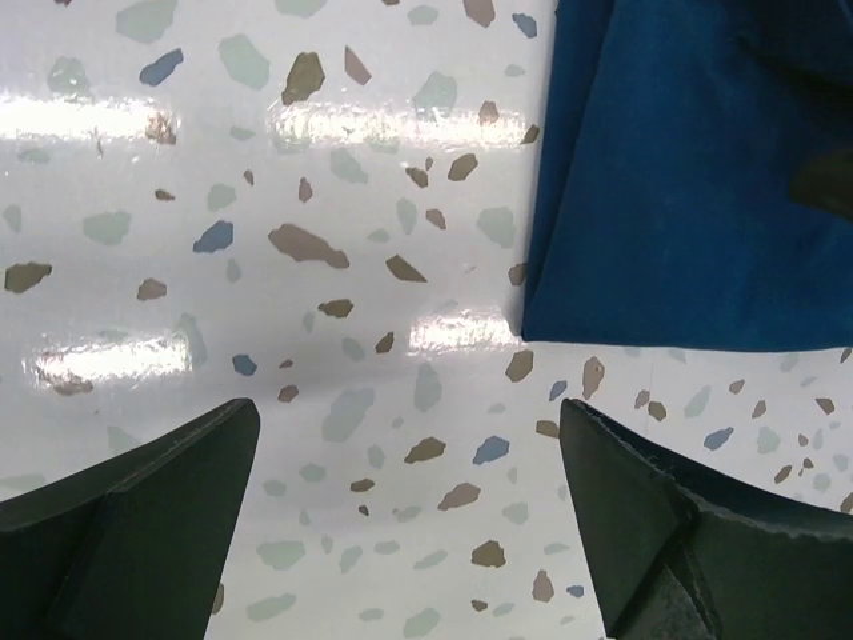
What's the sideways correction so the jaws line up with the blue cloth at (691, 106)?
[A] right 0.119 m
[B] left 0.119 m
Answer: A
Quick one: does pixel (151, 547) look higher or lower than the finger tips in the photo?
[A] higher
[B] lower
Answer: B
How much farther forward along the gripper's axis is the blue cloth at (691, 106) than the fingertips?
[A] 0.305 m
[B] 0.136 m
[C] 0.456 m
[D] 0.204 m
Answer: B
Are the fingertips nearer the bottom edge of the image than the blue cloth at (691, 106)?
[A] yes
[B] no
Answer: A
